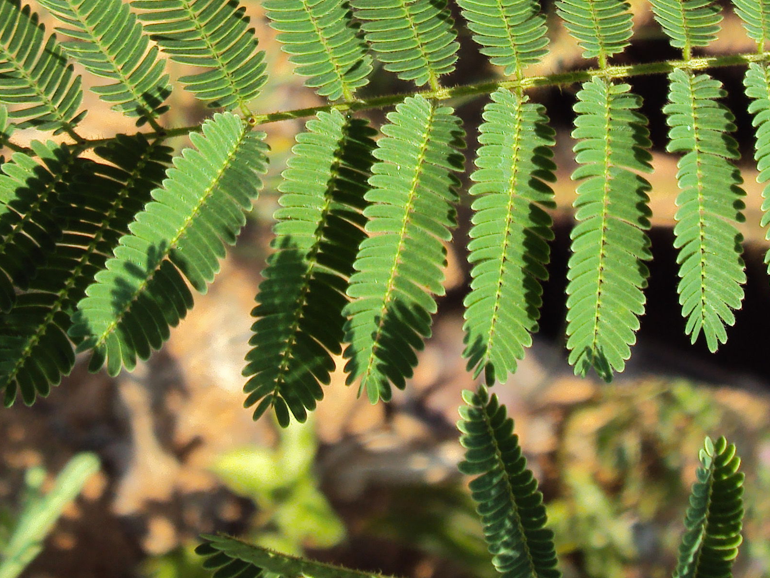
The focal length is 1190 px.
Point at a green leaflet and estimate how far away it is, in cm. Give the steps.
Pixel: (310, 267)
Opposite edges: (278, 422), (343, 113)
Apparent size = sqrt((343 - 278)^2 + (422 - 113)^2) = 316 px
Physical size ≈ 3.7 cm
Depth = focal length * physical size / apparent size = 1190 * 3.7 / 316 = 13.9 cm
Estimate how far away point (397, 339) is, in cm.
13.8
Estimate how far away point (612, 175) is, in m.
0.15
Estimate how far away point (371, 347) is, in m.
0.14
